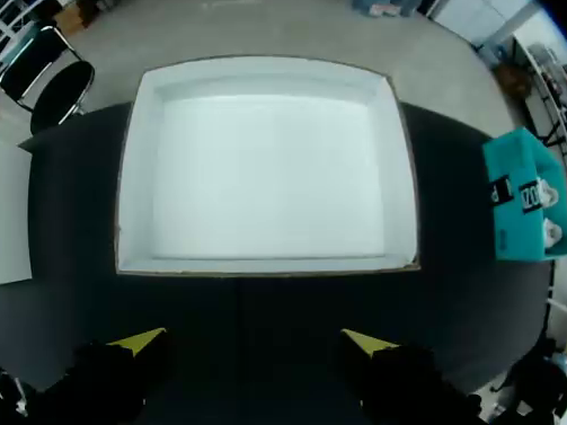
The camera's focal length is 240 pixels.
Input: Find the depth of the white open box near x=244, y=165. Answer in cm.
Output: 35.1cm.
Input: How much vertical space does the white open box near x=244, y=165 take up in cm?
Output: 8.9cm.
